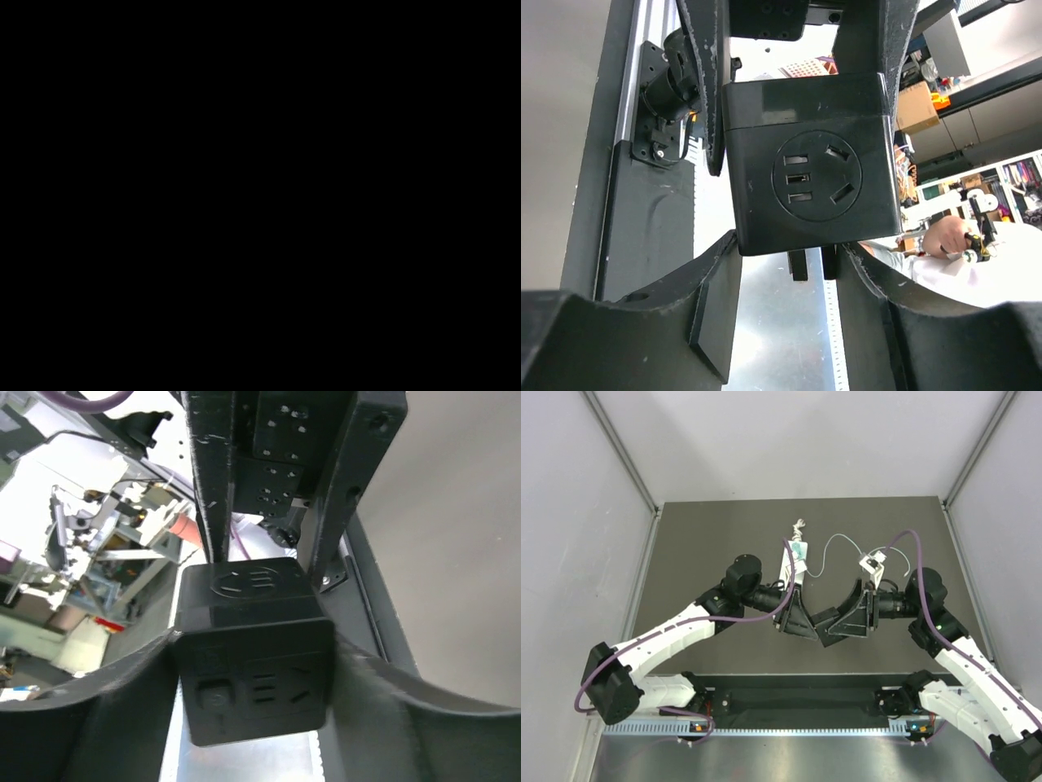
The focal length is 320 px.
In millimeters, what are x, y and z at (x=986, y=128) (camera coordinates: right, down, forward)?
(2716, -917, 4262)

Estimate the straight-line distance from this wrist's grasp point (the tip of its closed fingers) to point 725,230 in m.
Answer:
0.375

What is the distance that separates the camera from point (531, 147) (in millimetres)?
320

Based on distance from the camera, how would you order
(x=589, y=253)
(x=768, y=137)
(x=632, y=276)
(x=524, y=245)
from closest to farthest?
(x=768, y=137) < (x=524, y=245) < (x=589, y=253) < (x=632, y=276)

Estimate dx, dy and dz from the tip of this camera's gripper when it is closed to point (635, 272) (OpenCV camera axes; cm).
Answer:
(-17.6, 7.0, 21.9)

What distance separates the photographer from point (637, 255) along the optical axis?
37.6 cm

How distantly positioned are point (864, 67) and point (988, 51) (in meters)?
4.416

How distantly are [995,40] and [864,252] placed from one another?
14.526ft

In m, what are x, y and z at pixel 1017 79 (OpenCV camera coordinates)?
(2.596, -1.308, 3.524)

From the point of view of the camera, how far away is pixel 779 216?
10.7 cm

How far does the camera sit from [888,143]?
0.368 ft

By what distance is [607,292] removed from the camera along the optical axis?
0.338 meters

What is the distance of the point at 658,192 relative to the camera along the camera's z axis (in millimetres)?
425

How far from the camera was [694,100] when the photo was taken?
39.7 centimetres

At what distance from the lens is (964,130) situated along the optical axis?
14.351ft

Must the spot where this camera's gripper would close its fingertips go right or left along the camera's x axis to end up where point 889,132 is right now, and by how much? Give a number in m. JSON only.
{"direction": "right", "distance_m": 0.036}

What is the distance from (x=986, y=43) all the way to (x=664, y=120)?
13.844ft

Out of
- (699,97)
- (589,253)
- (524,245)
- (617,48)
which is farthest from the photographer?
(617,48)

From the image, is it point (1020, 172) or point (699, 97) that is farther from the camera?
point (1020, 172)

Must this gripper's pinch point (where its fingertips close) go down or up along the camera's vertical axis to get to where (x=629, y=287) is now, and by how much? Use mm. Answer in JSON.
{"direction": "down", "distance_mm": 85}

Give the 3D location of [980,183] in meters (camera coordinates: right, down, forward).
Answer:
(2.664, -0.169, 4.308)

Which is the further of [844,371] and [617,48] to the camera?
[844,371]

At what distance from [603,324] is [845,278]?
84 mm

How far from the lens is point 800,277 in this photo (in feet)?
0.431

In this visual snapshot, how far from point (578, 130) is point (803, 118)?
1.176 feet

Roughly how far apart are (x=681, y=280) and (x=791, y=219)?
0.040 metres

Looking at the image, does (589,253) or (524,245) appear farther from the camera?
(589,253)
